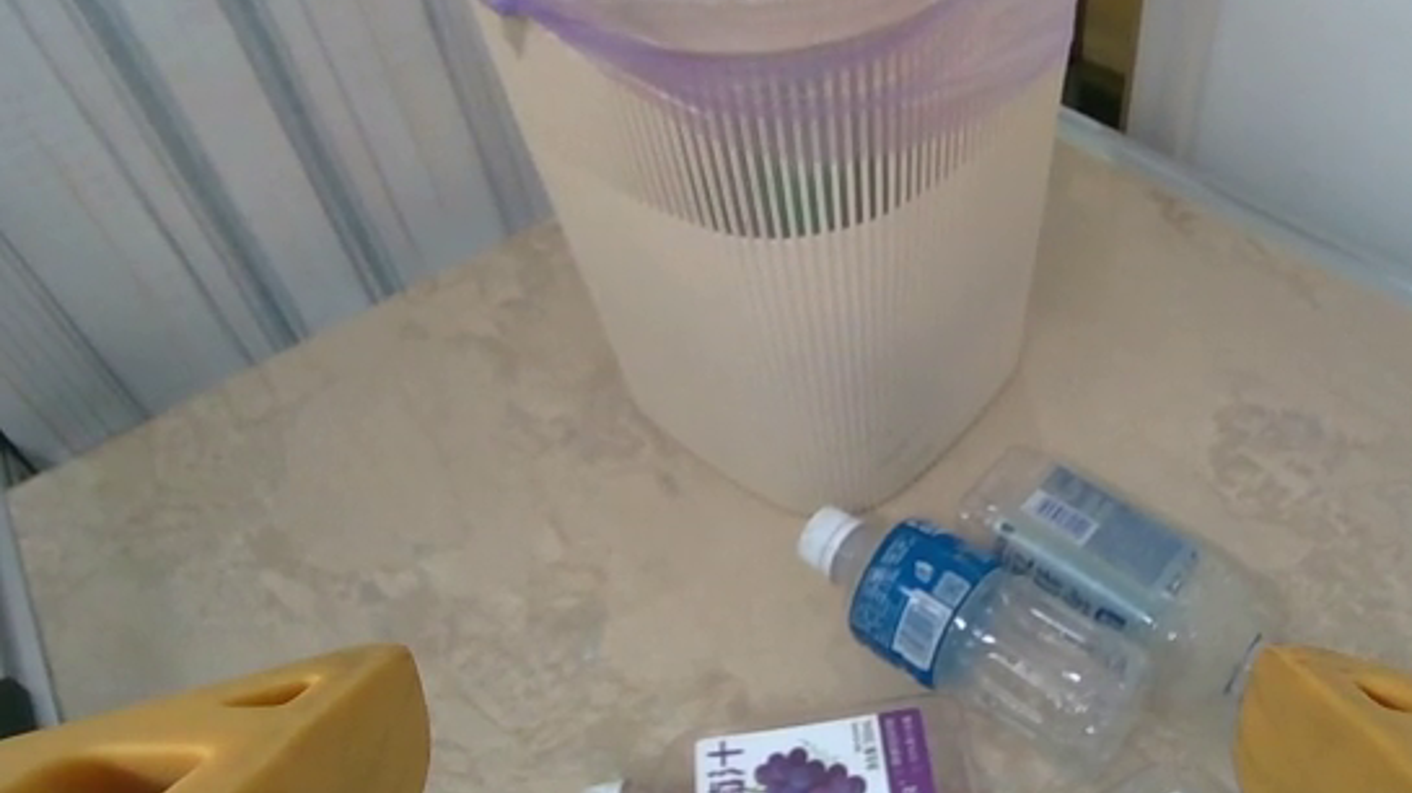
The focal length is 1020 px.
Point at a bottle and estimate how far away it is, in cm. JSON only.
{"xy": [936, 605], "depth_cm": 42.8}
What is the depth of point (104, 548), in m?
0.570
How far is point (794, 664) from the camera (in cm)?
48.0
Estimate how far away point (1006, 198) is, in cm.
46.4
